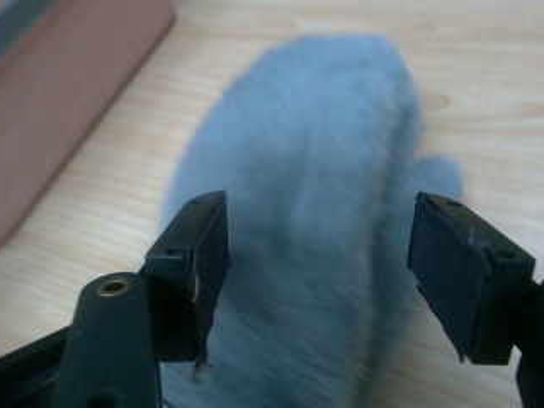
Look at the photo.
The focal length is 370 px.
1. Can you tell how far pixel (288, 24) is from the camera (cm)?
27.5
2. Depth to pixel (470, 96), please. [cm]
20.2
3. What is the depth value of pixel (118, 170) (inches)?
9.4
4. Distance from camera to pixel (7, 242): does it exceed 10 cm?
Yes.
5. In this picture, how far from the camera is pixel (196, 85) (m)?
0.264
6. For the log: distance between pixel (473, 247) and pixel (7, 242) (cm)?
25.7
